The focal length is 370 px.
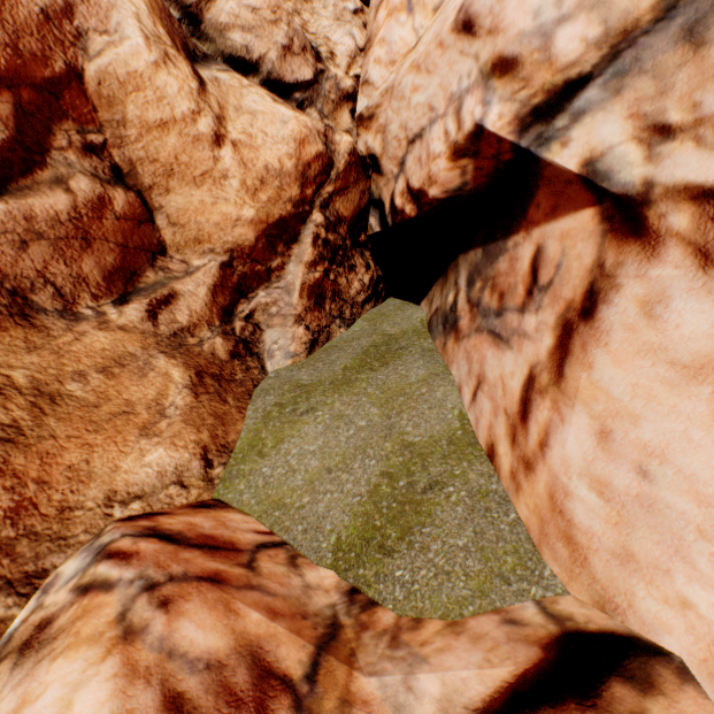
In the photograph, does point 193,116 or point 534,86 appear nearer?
point 534,86

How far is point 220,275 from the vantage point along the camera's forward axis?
7.82 metres

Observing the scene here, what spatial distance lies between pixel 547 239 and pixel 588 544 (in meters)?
3.90

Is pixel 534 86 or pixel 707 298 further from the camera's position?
pixel 534 86

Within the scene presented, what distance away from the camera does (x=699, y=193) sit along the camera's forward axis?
3.38 m

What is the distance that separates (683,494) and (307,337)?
305 inches

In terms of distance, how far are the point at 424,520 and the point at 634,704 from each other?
2.77 m

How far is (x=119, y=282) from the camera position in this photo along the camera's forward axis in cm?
660

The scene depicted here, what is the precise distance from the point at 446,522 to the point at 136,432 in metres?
5.07

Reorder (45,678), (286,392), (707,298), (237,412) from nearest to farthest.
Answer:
(707,298) → (45,678) → (237,412) → (286,392)

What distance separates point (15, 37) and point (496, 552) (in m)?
9.08

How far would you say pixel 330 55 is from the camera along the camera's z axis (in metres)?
8.29

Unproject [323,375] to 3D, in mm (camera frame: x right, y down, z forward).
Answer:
(-811, 439, 8855)

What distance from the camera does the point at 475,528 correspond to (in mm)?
5199

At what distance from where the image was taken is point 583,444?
4.23 m

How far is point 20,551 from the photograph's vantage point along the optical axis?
4.46 meters

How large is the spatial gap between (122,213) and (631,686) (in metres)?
8.87

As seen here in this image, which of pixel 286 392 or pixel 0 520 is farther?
pixel 286 392

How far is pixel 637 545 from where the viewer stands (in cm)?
362

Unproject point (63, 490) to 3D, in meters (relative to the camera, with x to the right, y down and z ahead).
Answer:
(-4.00, 1.82, 4.99)

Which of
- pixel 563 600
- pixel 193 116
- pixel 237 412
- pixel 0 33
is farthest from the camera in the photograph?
pixel 237 412

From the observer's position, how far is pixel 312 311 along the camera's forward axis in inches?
370

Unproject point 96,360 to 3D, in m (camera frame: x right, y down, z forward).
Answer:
(-4.25, 0.05, 5.94)
